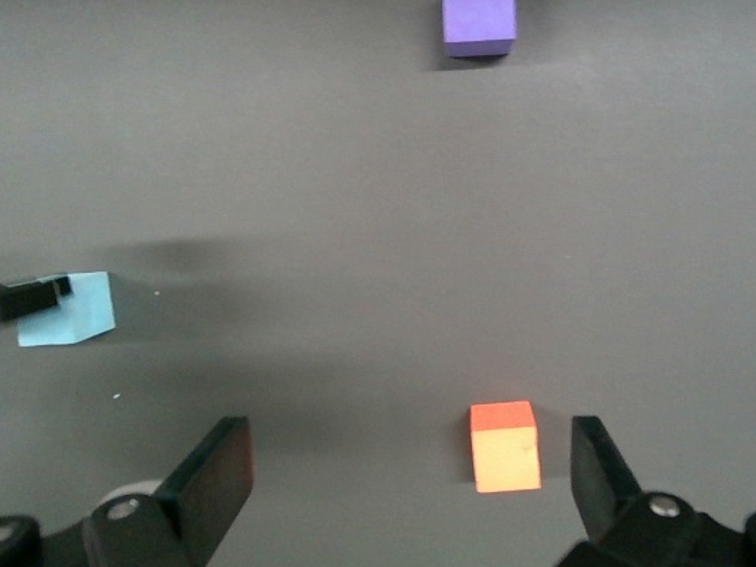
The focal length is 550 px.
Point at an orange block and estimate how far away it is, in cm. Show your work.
Location: (503, 427)
Edges: (501, 404), (508, 491)
Size in pixels = √((508 − 501)² + (491 − 404)²) = 87 px
Real size ≈ 8.2 cm
Depth = focal length × real size / size in pixels = 550 × 8.2 / 87 = 51.8 cm
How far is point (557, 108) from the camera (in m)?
0.535
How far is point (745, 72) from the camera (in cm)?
52.2
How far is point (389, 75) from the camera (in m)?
0.539
